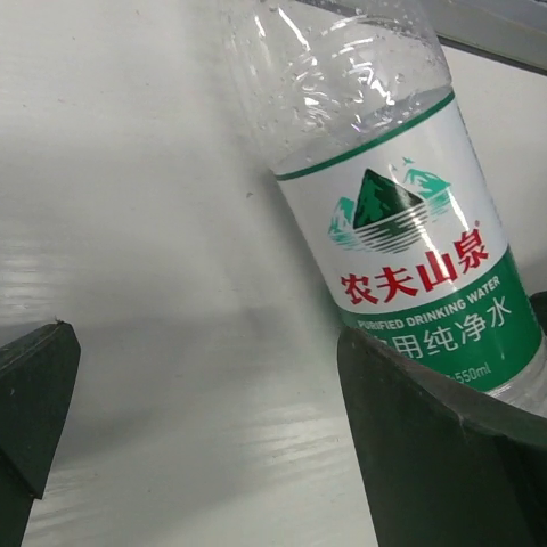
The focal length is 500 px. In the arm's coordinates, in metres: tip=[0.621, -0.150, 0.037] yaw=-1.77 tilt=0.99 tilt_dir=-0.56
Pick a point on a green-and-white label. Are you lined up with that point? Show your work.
Green-and-white label: at (392, 205)
Where the gripper would land if lowered vertically: (173, 327)
Offset right in the picture: about 0.047 m
Offset up in the picture: about 0.038 m
Picture right, in the arm's axes = (cos(yaw), sin(yaw)) = (cos(-1.77), sin(-1.77)) = (-0.198, -0.980)
Picture up, in the arm's axes = (-sin(yaw), cos(yaw)) = (0.980, -0.198)
Move = offset right * picture right + offset up * picture up = 0.047 * (-0.198, -0.980) + 0.038 * (0.980, -0.198) = (0.028, -0.054) m
Goal = tip + move = (0.621, -0.150) + (0.028, -0.054) = (0.649, -0.204) m
Length of the move = sqrt(0.028^2 + (-0.054)^2) = 0.061 m
Lined up (within 0.02 m)? 0.061 >= 0.02, so no
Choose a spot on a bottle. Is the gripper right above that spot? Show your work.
Bottle: at (342, 76)
Where the gripper would land if lowered vertically: (173, 327)
Offset right in the picture: about 0.035 m
Offset up in the picture: about 0.078 m
Picture right, in the arm's axes = (cos(yaw), sin(yaw)) = (cos(-1.77), sin(-1.77)) = (-0.198, -0.980)
Picture up, in the arm's axes = (-sin(yaw), cos(yaw)) = (0.980, -0.198)
Move = offset right * picture right + offset up * picture up = 0.035 * (-0.198, -0.980) + 0.078 * (0.980, -0.198) = (0.070, -0.050) m
Goal = tip + move = (0.621, -0.150) + (0.070, -0.050) = (0.691, -0.200) m
Length of the move = sqrt(0.070^2 + (-0.050)^2) = 0.086 m
Lined up (within 0.02 m)? 0.086 >= 0.02, so no
